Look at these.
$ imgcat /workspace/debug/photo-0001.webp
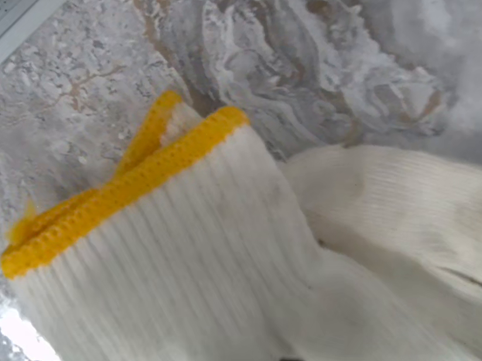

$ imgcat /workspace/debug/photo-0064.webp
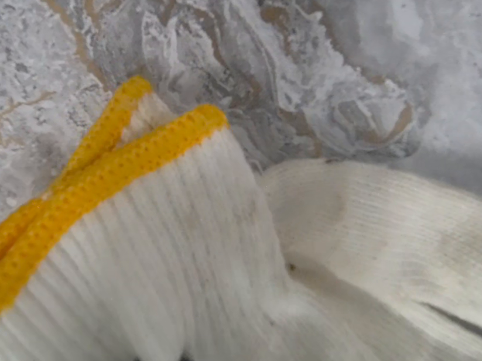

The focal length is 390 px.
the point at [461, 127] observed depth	12.8 centimeters
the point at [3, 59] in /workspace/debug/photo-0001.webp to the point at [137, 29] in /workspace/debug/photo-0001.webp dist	4.5 centimeters
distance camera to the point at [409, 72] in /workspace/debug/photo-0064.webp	12.3 centimeters
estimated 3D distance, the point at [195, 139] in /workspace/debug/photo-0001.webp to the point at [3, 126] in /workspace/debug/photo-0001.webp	6.6 centimeters
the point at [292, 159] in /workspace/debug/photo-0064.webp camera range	11.8 centimeters
